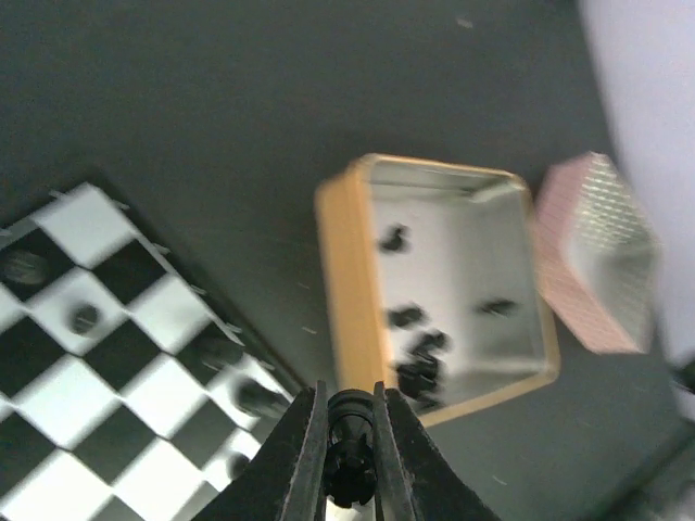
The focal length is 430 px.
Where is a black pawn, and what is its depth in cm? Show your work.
Location: (85, 315)
Endpoints: (74, 309), (92, 328)
Apparent size = sqrt((92 - 74)^2 + (328 - 309)^2) = 26 px
Actual size: about 1.3 cm
Distance = focal length * actual size / apparent size = 430 * 1.3 / 26 = 21.5 cm
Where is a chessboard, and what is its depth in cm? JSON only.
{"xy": [138, 402], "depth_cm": 22.3}
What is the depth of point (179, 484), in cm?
22.7
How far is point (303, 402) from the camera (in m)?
0.082
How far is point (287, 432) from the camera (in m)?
0.070
